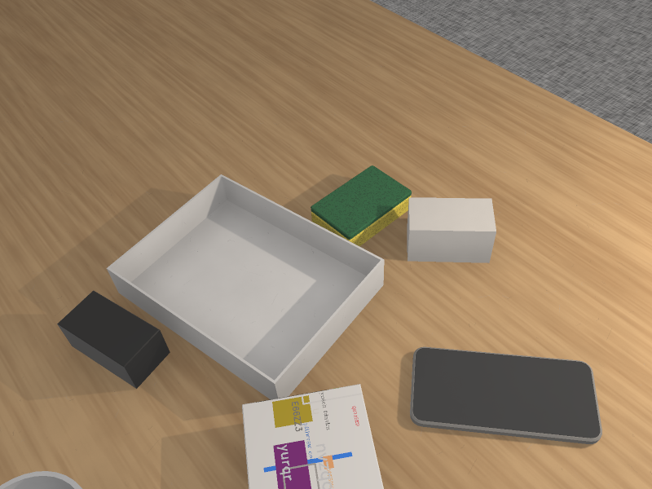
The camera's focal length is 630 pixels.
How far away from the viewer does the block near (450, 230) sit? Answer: 57.7 centimetres
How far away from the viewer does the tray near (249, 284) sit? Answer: 60.2 centimetres
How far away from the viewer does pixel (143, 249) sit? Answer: 60.5 centimetres
